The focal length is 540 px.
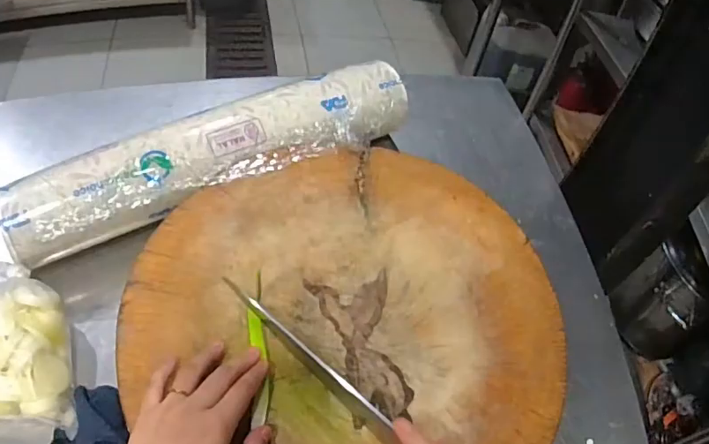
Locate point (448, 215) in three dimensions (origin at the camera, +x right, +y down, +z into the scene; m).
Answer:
(0.091, -0.006, 0.514)

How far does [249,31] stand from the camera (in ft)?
6.403

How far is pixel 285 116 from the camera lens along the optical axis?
54.7cm

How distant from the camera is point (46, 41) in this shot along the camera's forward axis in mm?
1694

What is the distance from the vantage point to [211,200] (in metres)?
0.475

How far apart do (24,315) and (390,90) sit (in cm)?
44.6

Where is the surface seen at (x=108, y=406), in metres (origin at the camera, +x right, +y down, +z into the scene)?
(-0.192, 0.150, 0.386)

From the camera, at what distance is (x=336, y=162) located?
20.85 inches

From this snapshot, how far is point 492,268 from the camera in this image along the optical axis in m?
0.490

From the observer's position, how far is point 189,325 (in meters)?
0.408

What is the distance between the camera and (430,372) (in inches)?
16.84

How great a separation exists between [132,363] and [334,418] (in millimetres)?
160

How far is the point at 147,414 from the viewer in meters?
0.340

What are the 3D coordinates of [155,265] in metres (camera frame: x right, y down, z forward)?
(-0.164, 0.036, 0.429)
